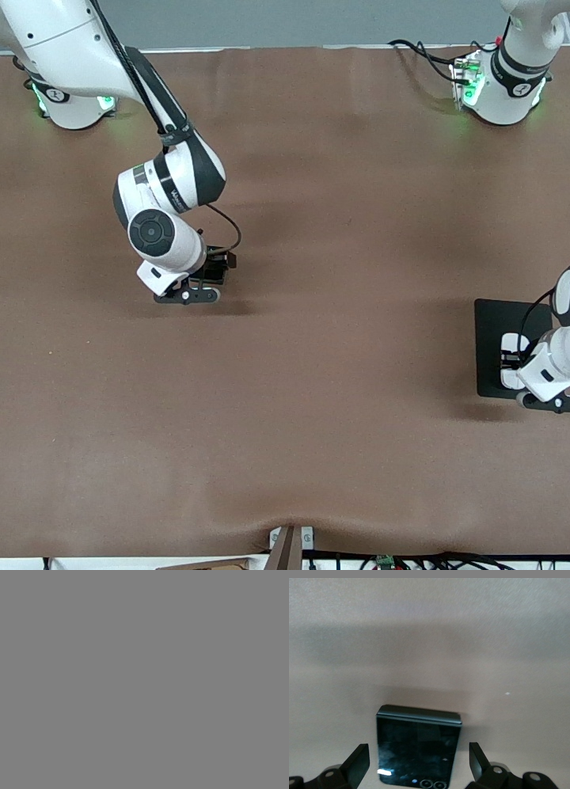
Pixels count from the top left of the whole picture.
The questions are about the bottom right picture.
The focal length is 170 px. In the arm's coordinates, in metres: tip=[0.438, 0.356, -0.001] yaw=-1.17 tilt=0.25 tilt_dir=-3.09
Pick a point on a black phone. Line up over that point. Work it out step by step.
Black phone: at (418, 729)
Where the gripper would land: (419, 746)
Error right in the image ≈ 0.001 m
Error up in the image ≈ 0.027 m
Image right, in the arm's axes = (cos(yaw), sin(yaw)) = (cos(-1.17), sin(-1.17)) = (0.390, -0.921)
Image up, in the arm's axes = (-sin(yaw), cos(yaw)) = (0.921, 0.390)
Move = error right * image right + error up * image up = 0.001 * (0.390, -0.921) + 0.027 * (0.921, 0.390) = (0.025, 0.010) m
Target = tip + move = (0.438, 0.356) + (0.025, 0.010) = (0.463, 0.366) m
Length of the move = sqrt(0.025^2 + 0.010^2) = 0.027 m
Lined up before the move (within 0.02 m)? 0.027 >= 0.02, so no
